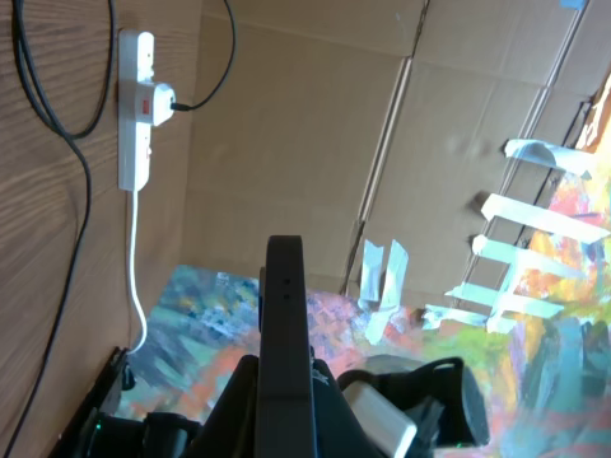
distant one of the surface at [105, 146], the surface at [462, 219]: The surface at [462, 219].
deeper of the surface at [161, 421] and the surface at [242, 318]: The surface at [242, 318].
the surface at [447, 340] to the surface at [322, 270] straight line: 0.43 m.
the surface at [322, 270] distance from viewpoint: 1.09 m.
